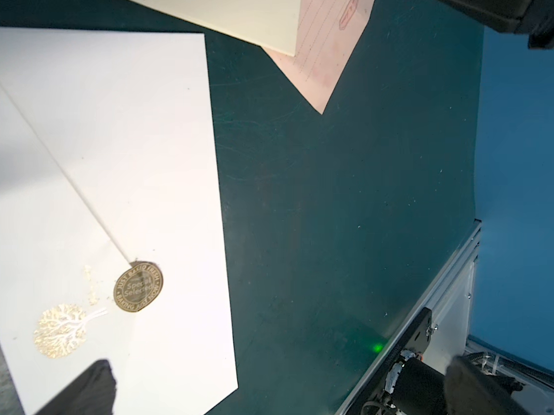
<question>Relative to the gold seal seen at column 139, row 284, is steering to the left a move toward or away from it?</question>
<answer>toward</answer>
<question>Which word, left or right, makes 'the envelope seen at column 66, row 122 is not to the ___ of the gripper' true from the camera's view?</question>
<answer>right</answer>
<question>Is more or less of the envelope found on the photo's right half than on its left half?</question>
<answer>less</answer>
